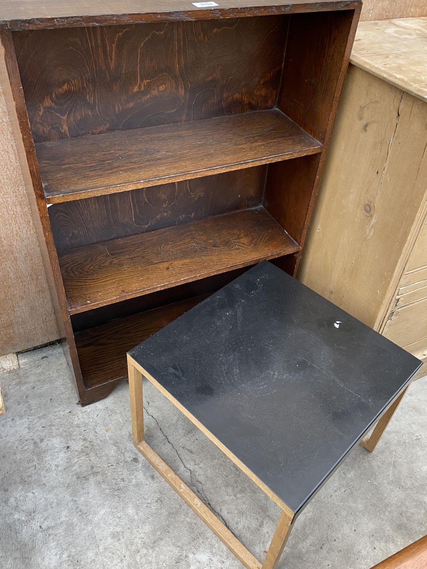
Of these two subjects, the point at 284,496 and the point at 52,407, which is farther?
the point at 52,407

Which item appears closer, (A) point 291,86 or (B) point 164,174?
(B) point 164,174

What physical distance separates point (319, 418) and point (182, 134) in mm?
917

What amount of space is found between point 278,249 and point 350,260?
0.86 feet

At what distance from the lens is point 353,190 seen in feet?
4.90

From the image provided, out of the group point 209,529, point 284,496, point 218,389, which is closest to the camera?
point 284,496

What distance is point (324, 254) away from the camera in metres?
1.71

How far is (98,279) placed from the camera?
1.56m

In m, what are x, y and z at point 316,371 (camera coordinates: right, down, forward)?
(0.28, 0.24, 1.33)

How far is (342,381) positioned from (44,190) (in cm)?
92

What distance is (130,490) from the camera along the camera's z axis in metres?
1.58

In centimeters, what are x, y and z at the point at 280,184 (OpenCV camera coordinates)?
(25, -37, 176)

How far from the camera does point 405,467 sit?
66.9 inches

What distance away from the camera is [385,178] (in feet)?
4.48

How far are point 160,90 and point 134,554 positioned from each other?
4.52ft

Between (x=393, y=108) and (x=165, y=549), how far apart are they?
1.42 meters

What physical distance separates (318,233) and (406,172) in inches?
17.9

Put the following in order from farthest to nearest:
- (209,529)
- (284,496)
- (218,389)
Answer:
(209,529) > (218,389) > (284,496)

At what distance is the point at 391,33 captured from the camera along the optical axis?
154 centimetres

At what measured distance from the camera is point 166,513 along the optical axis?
1.54m

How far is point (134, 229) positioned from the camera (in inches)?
68.5

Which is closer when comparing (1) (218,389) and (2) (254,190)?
(1) (218,389)

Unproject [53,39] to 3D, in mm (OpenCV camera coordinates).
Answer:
(-403, -619, 1201)
